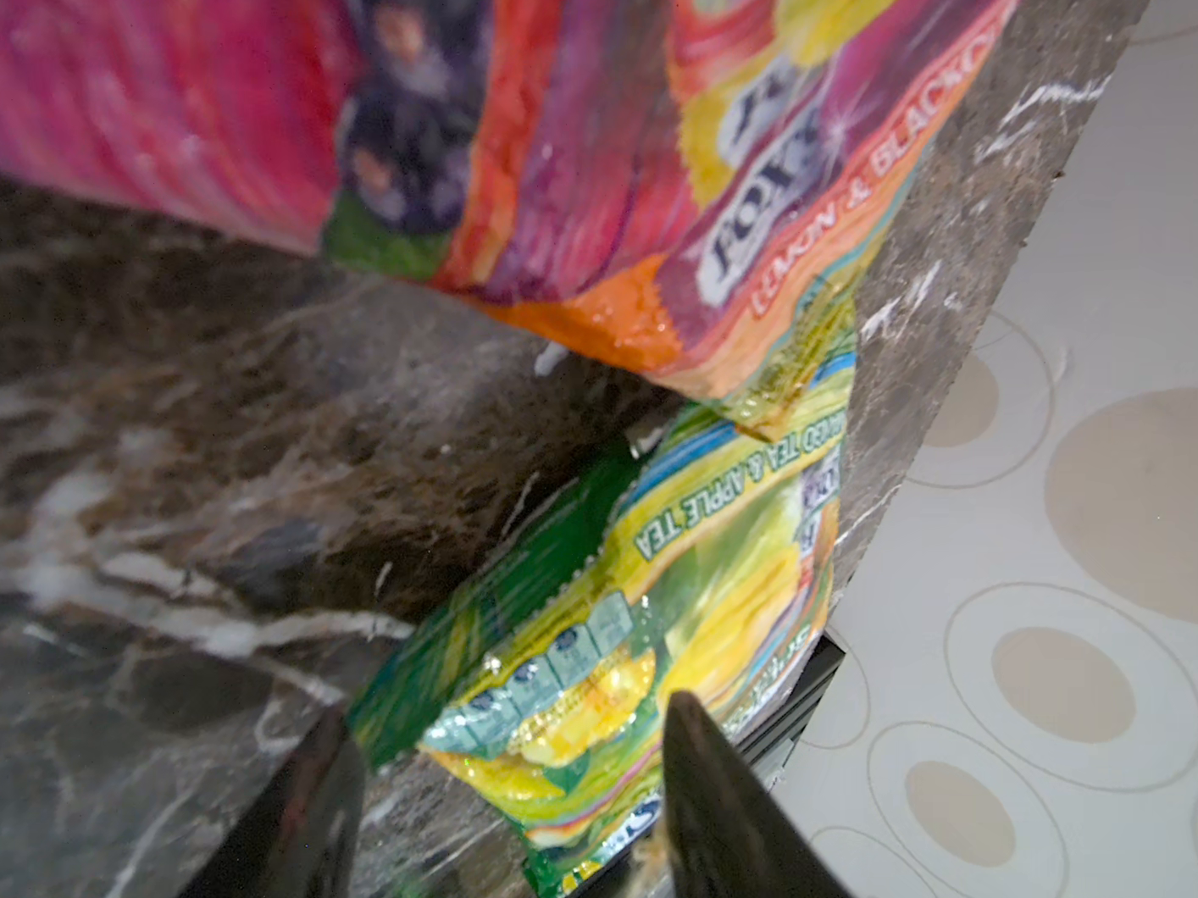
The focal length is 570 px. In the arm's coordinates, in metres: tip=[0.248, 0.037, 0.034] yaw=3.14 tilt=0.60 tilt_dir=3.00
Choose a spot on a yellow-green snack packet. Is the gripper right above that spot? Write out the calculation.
Yellow-green snack packet: pixel (591, 631)
Spot straight below the gripper: (500, 717)
Gap right in the image ≈ 0.018 m
Gap up in the image ≈ 0.009 m
Image right, in the arm's axes = (cos(yaw), sin(yaw)) = (cos(3.14), sin(3.14)) = (-1.000, 0.002)
Image up, in the arm's axes = (-sin(yaw), cos(yaw)) = (-0.002, -1.000)
Move = gap right × image right + gap up × image up = 0.018 × (-1.000, 0.002) + 0.009 × (-0.002, -1.000) = (-0.018, -0.009) m
New position = tip + move = (0.248, 0.037) + (-0.018, -0.009) = (0.230, 0.028) m
Distance to move = √((-0.018)² + (-0.009)²) = 0.02012 m
Lined up (within 0.02 m)? 0.02012 ≥ 0.02, so no
